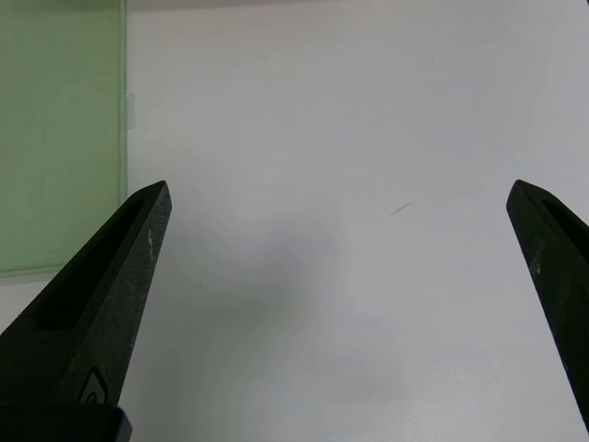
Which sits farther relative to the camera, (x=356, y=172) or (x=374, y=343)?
(x=356, y=172)

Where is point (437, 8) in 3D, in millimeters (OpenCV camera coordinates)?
(124, -185, 379)

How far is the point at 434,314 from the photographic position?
30.2 centimetres

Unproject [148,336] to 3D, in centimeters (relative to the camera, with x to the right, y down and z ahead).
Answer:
(-9.7, 7.7, 29.6)

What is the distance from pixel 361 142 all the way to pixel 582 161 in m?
0.172

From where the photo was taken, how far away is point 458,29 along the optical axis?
37.3 centimetres

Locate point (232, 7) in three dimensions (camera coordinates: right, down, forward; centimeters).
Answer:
(-5.4, -18.4, 37.7)

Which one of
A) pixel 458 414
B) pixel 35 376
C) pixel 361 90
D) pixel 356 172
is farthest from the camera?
pixel 361 90

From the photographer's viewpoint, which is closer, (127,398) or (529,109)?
(127,398)

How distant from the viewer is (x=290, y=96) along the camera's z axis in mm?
351

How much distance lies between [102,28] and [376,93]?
0.234 metres

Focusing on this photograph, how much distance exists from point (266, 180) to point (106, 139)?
0.127 metres

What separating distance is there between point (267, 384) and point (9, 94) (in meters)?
0.298

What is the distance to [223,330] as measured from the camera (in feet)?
0.977

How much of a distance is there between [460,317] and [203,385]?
0.583 feet

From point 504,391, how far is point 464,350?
0.035 metres

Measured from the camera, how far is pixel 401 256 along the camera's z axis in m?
0.314

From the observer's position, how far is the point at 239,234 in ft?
1.042

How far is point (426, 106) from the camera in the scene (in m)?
0.350

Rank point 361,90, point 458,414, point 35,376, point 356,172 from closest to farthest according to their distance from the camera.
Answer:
1. point 35,376
2. point 458,414
3. point 356,172
4. point 361,90

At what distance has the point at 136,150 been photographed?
1.102 ft

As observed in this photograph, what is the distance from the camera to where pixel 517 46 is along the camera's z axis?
0.369 metres

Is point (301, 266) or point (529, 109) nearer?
point (301, 266)
